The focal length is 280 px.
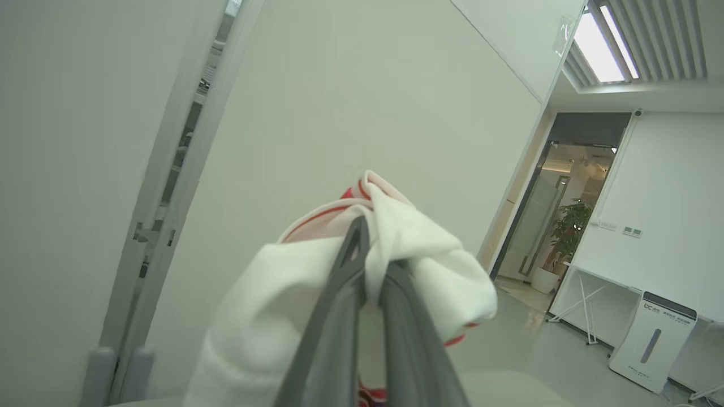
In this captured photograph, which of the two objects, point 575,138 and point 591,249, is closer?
point 591,249

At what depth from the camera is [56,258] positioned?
1.454 feet

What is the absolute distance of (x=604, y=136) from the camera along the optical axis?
3388mm

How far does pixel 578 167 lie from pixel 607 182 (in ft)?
2.62

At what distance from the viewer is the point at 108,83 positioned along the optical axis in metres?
0.42

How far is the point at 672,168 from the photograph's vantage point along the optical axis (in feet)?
8.44

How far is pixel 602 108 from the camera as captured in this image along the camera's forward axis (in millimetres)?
3388

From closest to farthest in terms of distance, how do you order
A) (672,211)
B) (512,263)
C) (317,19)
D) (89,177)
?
(89,177) → (317,19) → (672,211) → (512,263)

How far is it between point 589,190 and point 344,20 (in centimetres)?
428.3

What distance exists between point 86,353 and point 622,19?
3.69 meters

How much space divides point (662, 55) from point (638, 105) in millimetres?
850

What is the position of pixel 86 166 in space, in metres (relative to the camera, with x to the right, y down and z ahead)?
(-0.448, -0.062, 0.436)

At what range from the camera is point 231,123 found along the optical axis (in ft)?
1.73

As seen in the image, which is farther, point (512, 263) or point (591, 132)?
point (512, 263)

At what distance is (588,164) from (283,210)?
14.508 feet

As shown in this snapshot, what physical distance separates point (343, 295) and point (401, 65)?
0.71 meters

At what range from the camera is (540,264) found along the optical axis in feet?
13.73

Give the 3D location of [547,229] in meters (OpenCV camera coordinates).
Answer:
(2.833, 0.393, 4.175)

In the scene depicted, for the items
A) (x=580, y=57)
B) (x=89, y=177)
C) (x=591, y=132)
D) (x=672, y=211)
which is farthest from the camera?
(x=591, y=132)

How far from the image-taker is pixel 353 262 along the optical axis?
3.24 inches

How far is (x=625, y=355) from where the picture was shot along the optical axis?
2.21 m

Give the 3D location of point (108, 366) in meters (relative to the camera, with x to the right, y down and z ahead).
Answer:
(-0.486, 0.314, 0.511)

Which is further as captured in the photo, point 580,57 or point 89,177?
point 580,57
